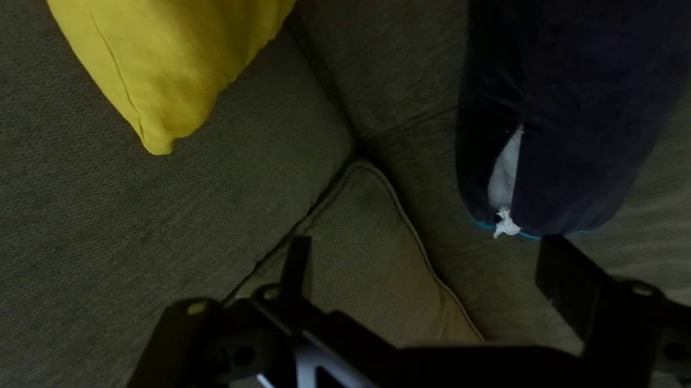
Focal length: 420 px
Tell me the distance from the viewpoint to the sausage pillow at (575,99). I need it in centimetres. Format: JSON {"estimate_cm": 31.6}
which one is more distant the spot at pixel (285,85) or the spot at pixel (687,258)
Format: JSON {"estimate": "spot at pixel (687,258)"}
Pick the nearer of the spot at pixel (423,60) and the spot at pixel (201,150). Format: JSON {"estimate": "spot at pixel (201,150)"}
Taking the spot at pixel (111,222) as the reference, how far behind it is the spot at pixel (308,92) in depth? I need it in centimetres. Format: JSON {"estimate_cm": 14.6}
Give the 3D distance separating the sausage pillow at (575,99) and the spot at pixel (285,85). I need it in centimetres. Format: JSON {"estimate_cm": 26.4}
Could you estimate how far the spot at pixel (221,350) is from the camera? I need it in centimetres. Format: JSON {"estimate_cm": 11.0}
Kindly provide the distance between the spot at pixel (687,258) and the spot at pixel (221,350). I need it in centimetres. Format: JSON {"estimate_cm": 63.8}
